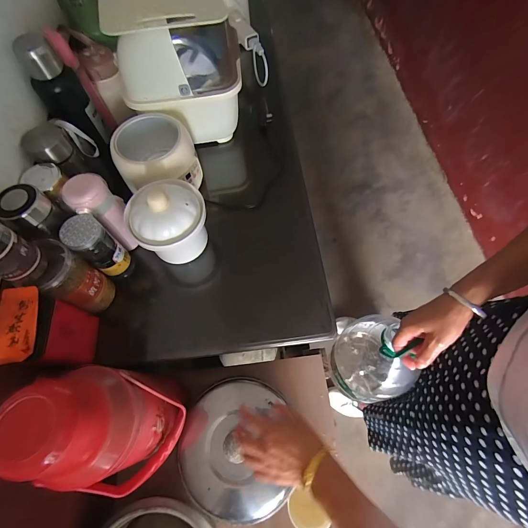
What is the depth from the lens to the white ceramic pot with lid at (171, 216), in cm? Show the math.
Edge pixels: (170, 179), (170, 264)
Physical size parallel to the image plane ≈ 15.9 cm
Size in pixels = 264 − 179 = 85 px
Focal length ≈ 290 px
Distance from the camera = focal length × physical size / size in pixels = 290 × 15.9 / 85 = 54.2 cm
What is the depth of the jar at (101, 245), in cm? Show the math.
Edge pixels: (67, 219), (125, 276)
Physical size parallel to the image plane ≈ 14.7 cm
Size in pixels = √((125 − 67)² + (276 − 219)²) = 81 px
Distance from the camera = focal length × physical size / size in pixels = 290 × 14.7 / 81 = 52.6 cm
